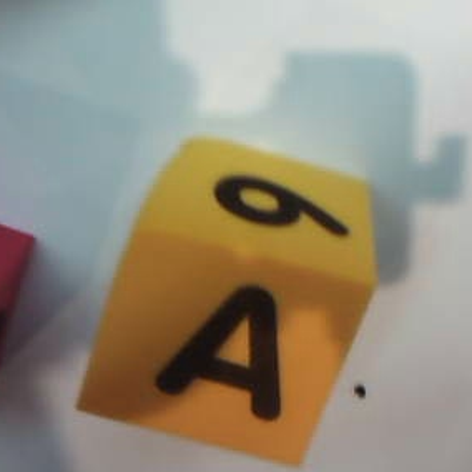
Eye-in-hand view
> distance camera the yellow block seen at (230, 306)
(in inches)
That's 6.0 inches.
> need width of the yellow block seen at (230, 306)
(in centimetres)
roughly 4.9 centimetres
